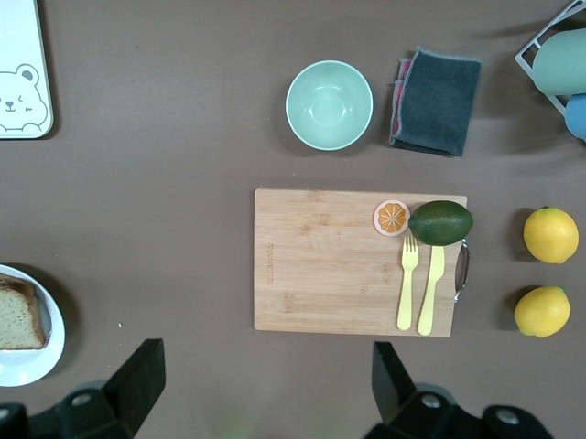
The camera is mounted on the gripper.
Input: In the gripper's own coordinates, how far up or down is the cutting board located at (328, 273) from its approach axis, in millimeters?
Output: 72 mm down.
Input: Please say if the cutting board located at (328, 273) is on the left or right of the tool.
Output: Right!
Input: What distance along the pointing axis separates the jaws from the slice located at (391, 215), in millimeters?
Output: About 385 mm.
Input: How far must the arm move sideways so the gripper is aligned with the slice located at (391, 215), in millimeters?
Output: 162 mm to the right.
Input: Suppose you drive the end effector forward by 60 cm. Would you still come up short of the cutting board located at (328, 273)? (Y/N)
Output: N
